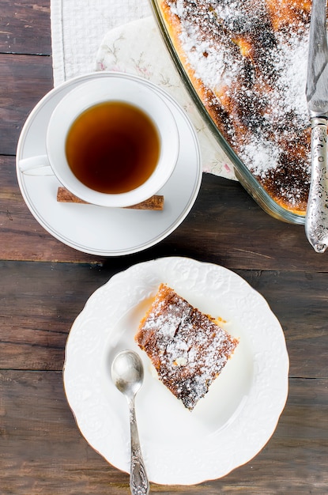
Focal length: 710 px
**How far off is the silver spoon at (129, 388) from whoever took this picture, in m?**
0.599 metres

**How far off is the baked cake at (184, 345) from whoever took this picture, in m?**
0.612 metres

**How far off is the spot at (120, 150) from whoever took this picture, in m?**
0.575 metres

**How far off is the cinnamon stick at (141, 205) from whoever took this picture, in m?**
0.578 metres

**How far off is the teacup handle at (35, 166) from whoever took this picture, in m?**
0.533 metres

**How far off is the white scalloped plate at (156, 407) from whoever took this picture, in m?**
0.619 metres

